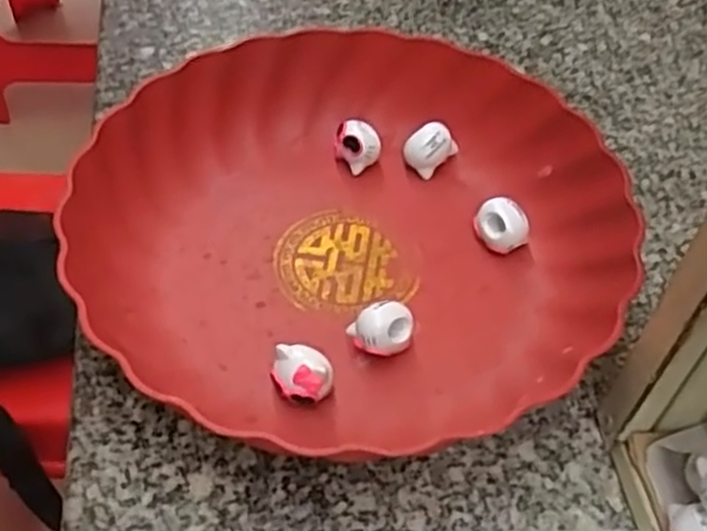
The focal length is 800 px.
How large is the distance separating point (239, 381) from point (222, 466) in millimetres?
39

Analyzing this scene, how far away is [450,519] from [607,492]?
2.51 inches

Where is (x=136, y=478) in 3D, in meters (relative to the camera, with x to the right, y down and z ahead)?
(-0.086, 0.084, 0.309)

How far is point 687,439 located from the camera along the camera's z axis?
29.6 centimetres

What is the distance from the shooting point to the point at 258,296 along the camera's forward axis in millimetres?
369

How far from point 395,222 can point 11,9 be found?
1.892 meters

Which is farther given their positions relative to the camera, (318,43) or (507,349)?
(318,43)

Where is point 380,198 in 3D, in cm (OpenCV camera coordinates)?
(1.4, -3.4, 41.8)

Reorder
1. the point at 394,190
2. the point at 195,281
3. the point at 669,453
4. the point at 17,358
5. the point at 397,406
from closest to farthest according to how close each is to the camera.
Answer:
the point at 669,453 < the point at 397,406 < the point at 195,281 < the point at 394,190 < the point at 17,358

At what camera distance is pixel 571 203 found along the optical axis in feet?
1.275

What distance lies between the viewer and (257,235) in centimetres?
39.5

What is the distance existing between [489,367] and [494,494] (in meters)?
0.058

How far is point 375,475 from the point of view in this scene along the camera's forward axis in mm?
315

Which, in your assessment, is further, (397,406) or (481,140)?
(481,140)

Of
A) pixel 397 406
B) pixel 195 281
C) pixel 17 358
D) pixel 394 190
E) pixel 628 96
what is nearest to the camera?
pixel 397 406

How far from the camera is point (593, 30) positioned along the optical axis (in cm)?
52.8

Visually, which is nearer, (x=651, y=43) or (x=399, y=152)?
(x=399, y=152)

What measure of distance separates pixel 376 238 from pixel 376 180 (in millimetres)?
44

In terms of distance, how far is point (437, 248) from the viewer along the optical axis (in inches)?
15.66

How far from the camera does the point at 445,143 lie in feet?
1.381

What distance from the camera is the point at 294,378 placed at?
32.1 centimetres

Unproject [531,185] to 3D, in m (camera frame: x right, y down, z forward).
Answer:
(0.089, -0.040, 0.410)

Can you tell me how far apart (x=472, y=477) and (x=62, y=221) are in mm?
199
